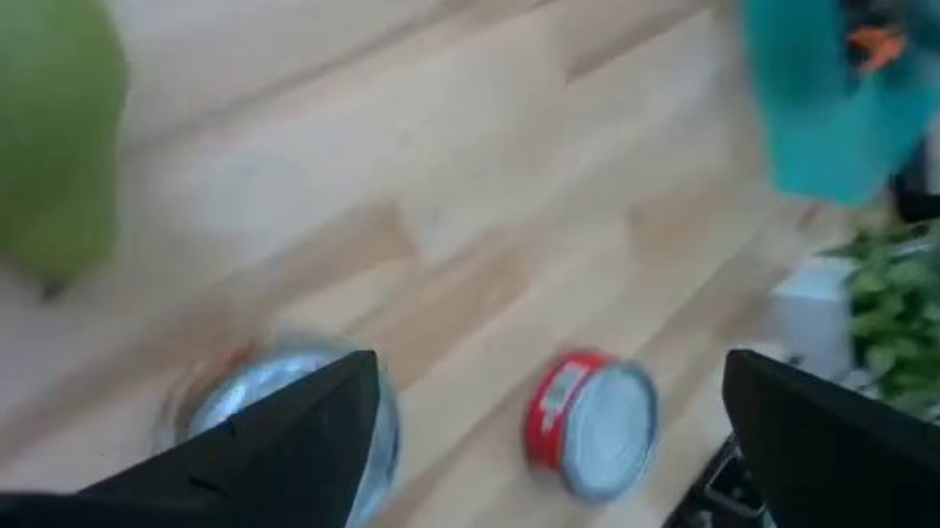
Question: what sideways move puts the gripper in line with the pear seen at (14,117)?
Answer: Approximately 4.8in left.

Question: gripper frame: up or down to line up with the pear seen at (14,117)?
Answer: It's up.

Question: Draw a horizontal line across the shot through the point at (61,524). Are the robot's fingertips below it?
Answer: No.

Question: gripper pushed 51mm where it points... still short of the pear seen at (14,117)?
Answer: No.

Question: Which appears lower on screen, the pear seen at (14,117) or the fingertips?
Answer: In the photo, the fingertips appear lower than the pear seen at (14,117).

